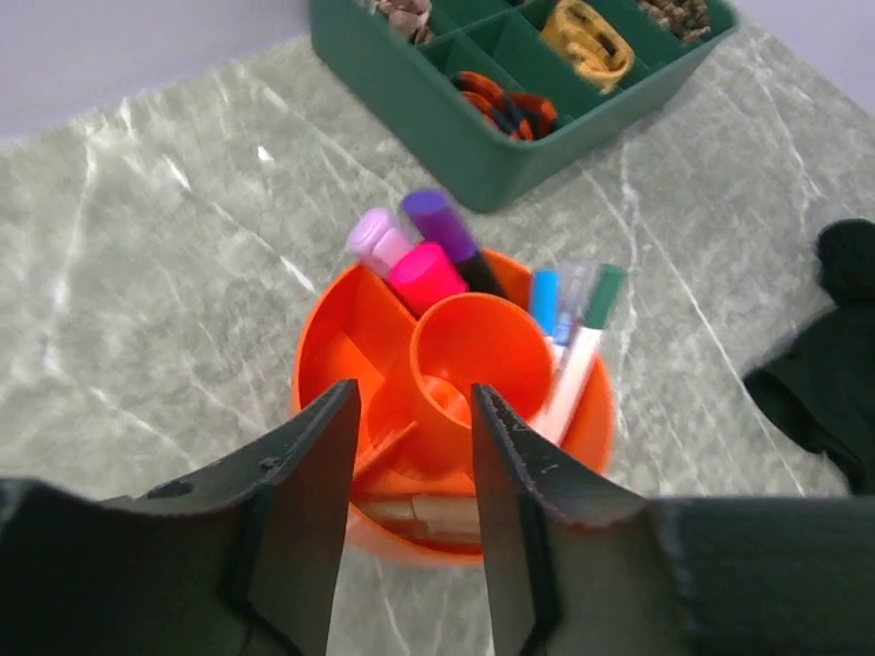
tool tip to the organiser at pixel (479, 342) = 103 mm.
